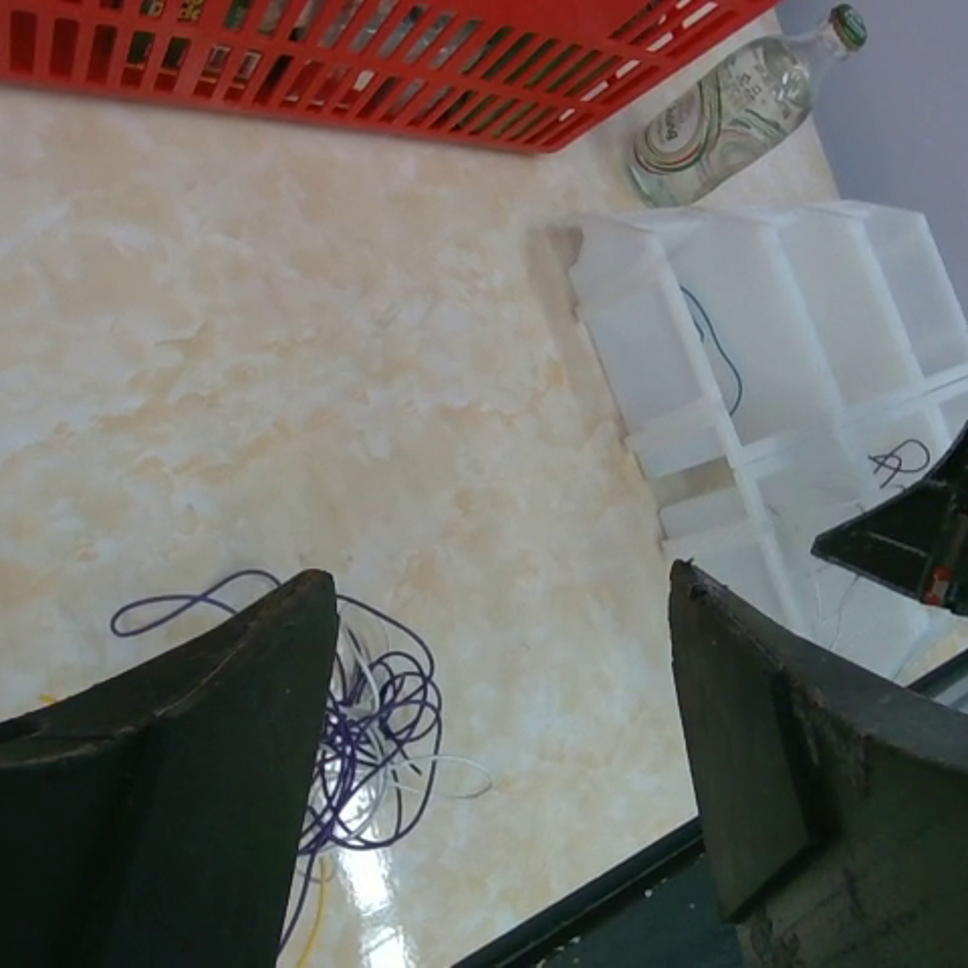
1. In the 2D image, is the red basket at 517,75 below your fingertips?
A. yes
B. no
B
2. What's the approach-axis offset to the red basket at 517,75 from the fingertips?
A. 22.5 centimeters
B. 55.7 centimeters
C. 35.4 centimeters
C
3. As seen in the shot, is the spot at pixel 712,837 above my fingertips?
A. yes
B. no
B
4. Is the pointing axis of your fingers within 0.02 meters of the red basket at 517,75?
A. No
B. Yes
A
